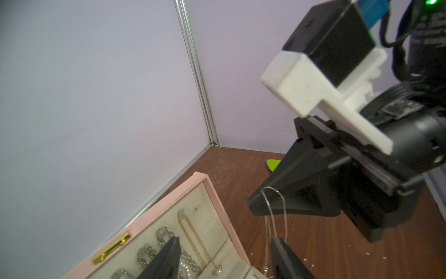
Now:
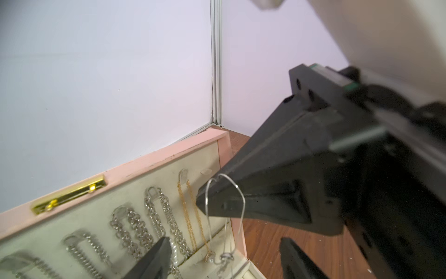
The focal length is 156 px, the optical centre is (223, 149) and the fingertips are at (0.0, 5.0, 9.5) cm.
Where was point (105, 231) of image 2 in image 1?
[135, 266]
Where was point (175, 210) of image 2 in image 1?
[182, 239]
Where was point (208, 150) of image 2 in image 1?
[197, 190]
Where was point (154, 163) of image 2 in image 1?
[160, 212]
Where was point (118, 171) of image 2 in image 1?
[135, 224]
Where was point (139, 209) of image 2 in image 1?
[154, 246]
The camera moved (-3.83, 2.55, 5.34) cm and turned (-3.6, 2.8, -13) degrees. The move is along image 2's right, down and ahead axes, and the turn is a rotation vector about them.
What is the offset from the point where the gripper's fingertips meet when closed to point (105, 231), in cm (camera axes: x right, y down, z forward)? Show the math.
Match in image 1: (135, 266)
Lens distortion: small
Without the rotation = (135, 266) rotated by (3.6, -2.8, 13) degrees = (105, 232)
Shift in y = 232 - 231 = 1 px, too small to triangulate
Depth by eye ≈ 11.7 cm
Right of the camera ≈ -8.9 cm
Down from the camera ≈ 5.7 cm
From the fingertips = (right, down, depth) - fingertips = (-8.9, 5.7, 11.7) - (0.0, 5.0, 9.5) = (-8.9, 0.7, 2.2) cm
Would the fingertips close on that exact spot? no
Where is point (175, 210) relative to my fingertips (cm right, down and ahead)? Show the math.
Match in image 1: (182, 239)
Lens distortion: small, but non-square pixels can throw off triangulation
Depth by eye ≈ 14.9 cm
Right of the camera ≈ -4.6 cm
Down from the camera ≈ 5.4 cm
From the fingertips = (right, down, depth) - fingertips = (-4.6, 5.4, 14.9) - (0.0, 5.0, 9.5) = (-4.6, 0.4, 5.4) cm
Would the fingertips close on that exact spot? no
